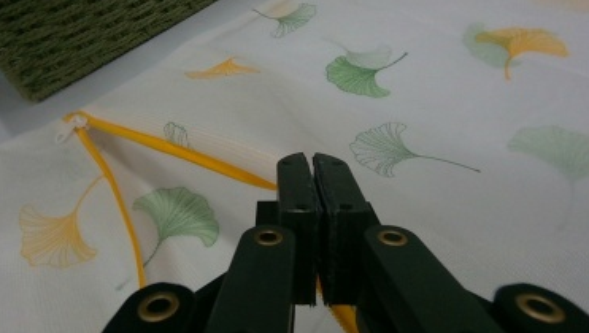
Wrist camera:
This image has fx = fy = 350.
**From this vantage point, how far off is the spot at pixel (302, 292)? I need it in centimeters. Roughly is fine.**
8 centimeters.

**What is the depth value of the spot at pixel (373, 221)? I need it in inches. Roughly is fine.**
3 inches.

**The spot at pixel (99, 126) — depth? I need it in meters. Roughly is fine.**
0.23 meters.

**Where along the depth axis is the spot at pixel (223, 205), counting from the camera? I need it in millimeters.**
176 millimeters.

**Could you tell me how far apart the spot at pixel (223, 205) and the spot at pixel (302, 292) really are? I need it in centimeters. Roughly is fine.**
10 centimeters.

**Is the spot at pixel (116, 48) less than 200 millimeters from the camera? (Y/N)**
N.

